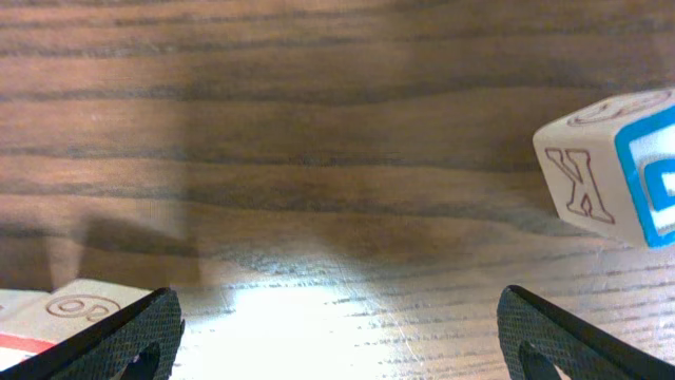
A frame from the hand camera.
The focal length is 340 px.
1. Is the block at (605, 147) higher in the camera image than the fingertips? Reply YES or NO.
YES
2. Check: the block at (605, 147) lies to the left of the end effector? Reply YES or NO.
NO
